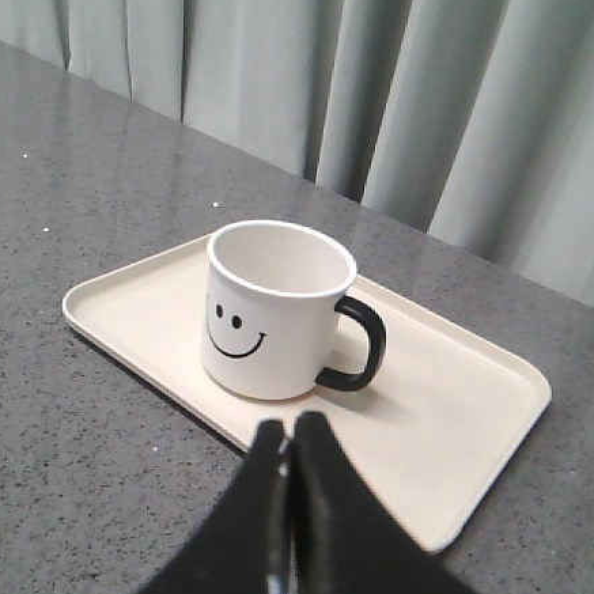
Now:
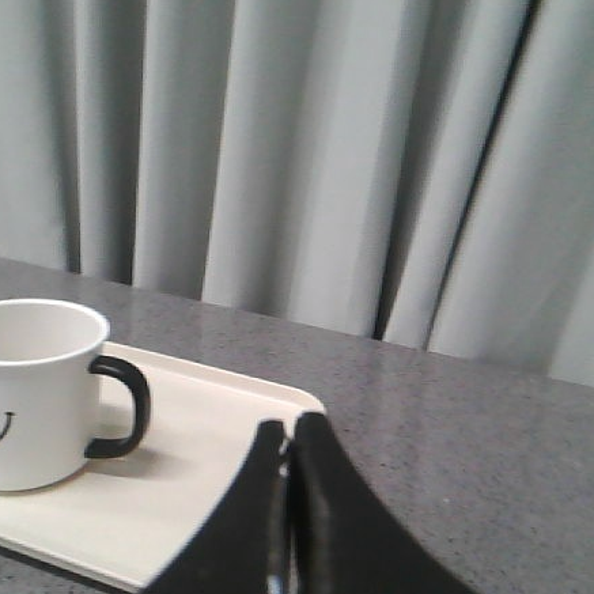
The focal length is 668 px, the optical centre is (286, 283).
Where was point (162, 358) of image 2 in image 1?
[389, 294]
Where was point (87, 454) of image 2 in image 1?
[317, 381]
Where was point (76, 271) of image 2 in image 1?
[311, 178]
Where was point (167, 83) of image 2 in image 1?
[448, 1]
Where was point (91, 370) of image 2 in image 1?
[336, 309]
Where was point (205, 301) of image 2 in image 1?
[433, 234]
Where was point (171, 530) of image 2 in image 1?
[386, 475]
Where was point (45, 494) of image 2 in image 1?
[278, 406]
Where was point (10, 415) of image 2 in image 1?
[262, 335]
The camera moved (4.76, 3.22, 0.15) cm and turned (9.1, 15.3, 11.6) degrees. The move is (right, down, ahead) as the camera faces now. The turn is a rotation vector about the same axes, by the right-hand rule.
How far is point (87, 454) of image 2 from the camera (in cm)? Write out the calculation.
Match in image 1: (317, 381)
Lens distortion: small
Corrected for the turn = (317, 381) rotated by (-9.1, -15.3, -11.6) degrees = (167, 506)
Shift in x = 167 - 87 = 80 px
Pixels from centre = 167 - 286 = -119 px
Depth = (focal length * move right - pixels from centre * move ahead) / shift = (668 * 4.76 - (-119) * 0.15) / 80 = (3179.68 - (-17.85)) / 80 = 3197.53 / 80 = 40.0 cm
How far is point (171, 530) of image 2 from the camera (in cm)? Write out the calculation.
Match in image 1: (386, 475)
Lens distortion: small
Corrected for the turn = (386, 475) rotated by (-9.1, -15.3, -11.6) degrees = (258, 586)
Shift in x = 258 - 171 = 87 px
Pixels from centre = 258 - 286 = -28 px
Depth = (focal length * move right - pixels from centre * move ahead) / shift = (668 * 4.76 - (-28) * 0.15) / 87 = (3179.68 - (-4.2)) / 87 = 3183.88 / 87 = 36.6 cm
